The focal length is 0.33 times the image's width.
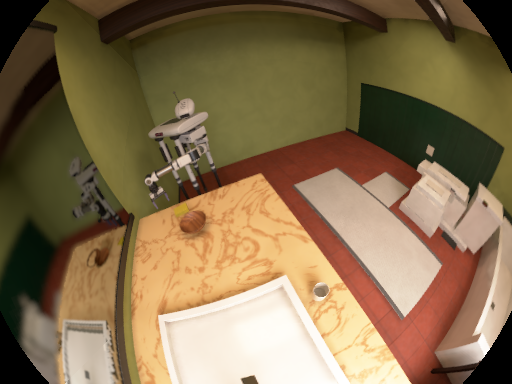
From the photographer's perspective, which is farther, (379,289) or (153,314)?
(379,289)

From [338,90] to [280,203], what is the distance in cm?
374.5

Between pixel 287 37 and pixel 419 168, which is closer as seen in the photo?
pixel 419 168

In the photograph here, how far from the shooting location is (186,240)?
0.970 meters

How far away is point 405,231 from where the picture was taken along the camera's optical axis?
1514 mm

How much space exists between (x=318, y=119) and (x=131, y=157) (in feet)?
12.173

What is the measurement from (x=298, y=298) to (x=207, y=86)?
3.010 m

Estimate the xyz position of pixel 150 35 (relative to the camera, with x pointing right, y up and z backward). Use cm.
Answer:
(-165.6, 245.7, -146.7)

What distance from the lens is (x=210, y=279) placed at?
756 millimetres

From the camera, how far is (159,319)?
0.555 metres

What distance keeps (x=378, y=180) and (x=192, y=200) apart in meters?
2.728

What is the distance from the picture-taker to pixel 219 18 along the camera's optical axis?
168.7 centimetres

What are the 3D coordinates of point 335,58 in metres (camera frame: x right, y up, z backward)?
(1.791, 3.007, -2.695)

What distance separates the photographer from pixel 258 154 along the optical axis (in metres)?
3.526

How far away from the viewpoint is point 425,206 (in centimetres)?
137.2

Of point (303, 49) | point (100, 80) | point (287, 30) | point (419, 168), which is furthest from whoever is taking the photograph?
point (303, 49)

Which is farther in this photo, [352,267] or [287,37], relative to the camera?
[287,37]

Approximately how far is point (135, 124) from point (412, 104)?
4.409 meters

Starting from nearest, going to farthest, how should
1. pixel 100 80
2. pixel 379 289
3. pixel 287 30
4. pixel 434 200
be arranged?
pixel 100 80 < pixel 379 289 < pixel 434 200 < pixel 287 30

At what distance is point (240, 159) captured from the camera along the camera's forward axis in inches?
135.48

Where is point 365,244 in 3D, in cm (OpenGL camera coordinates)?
(122.9, -58.9, -157.0)

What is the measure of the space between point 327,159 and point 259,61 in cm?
221.8

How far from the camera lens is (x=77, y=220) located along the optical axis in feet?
1.589
